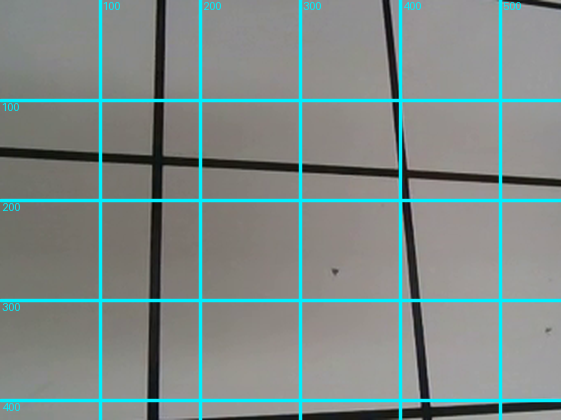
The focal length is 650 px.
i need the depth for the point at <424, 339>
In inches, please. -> 9.7
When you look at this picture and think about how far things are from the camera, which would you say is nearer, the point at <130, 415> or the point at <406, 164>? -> point at <130, 415>
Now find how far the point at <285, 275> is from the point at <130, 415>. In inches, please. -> 2.9
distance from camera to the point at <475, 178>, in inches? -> 11.0
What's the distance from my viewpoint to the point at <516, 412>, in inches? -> 9.5
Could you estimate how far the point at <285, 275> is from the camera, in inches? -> 9.8
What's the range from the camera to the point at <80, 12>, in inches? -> 11.1
